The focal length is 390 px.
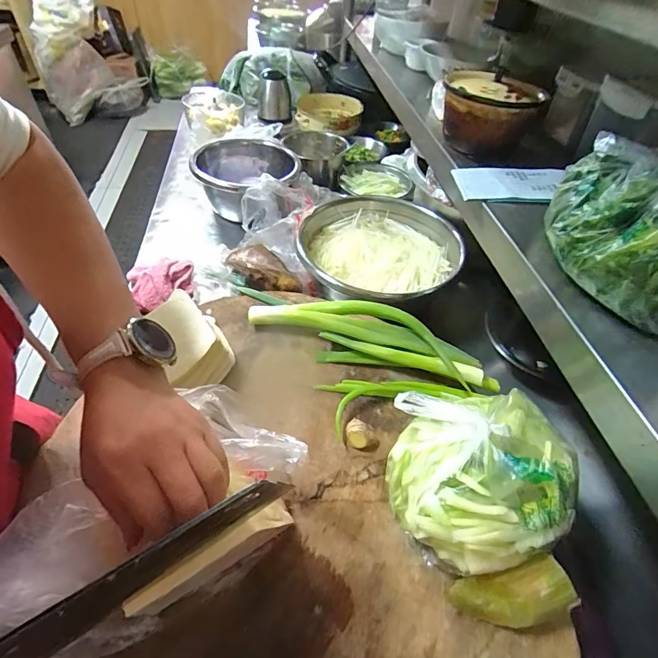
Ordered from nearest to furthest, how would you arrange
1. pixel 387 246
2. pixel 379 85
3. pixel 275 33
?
pixel 387 246 → pixel 379 85 → pixel 275 33

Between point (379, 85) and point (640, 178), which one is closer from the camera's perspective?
point (640, 178)

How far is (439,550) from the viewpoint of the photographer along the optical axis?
29.5 cm

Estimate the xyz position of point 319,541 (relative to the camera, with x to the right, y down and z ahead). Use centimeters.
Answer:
(-0.8, 17.6, 32.1)

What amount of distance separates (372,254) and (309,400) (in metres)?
0.32

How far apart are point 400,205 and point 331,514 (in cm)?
54.2

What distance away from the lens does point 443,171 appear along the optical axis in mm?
610

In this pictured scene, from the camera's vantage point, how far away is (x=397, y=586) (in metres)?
0.30

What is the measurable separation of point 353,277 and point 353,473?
0.33m

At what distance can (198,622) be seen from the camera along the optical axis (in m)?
0.28

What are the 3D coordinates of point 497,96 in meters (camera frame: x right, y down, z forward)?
(0.243, -0.334, 0.557)

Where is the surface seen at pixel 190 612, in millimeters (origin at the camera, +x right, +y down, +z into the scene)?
(-103, 209, 287)

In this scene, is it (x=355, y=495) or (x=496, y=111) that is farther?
(x=496, y=111)

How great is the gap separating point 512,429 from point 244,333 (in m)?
0.30

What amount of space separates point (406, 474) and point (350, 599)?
101 mm

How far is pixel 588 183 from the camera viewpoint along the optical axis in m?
0.38

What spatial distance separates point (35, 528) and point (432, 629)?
0.28 m

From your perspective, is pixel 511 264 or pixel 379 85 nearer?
pixel 511 264

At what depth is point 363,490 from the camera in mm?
350

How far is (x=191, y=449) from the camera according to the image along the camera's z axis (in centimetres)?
24.0

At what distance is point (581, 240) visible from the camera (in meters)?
0.37

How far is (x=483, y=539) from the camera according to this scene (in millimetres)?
276

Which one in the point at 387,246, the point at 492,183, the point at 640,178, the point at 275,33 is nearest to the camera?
the point at 640,178
